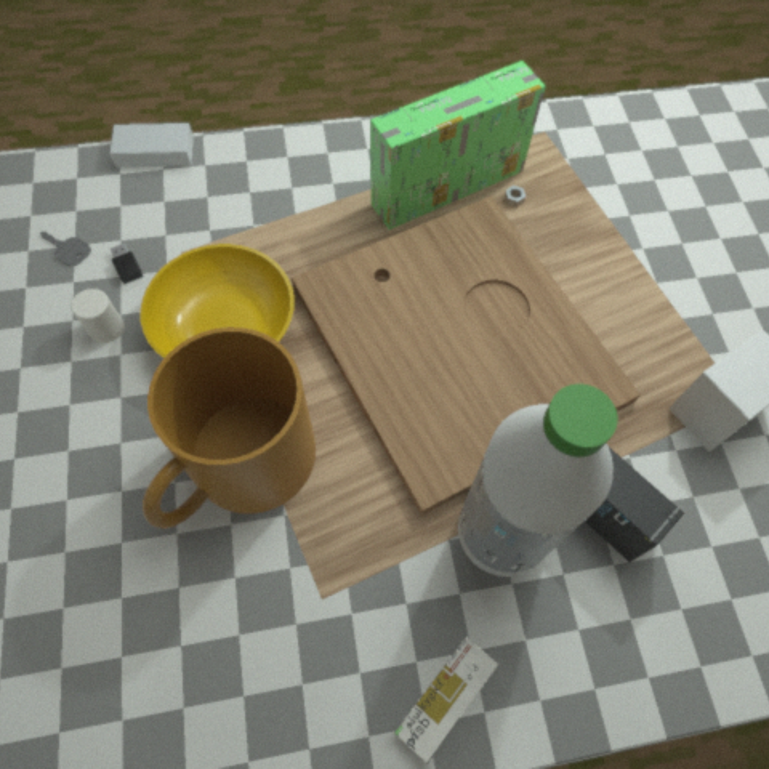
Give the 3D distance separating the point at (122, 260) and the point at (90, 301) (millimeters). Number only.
64

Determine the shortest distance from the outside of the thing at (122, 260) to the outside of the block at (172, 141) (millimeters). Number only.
88

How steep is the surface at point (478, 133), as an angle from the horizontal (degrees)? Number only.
90

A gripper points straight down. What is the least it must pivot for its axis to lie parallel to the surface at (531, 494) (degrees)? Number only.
26

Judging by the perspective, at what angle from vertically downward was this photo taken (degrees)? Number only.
26

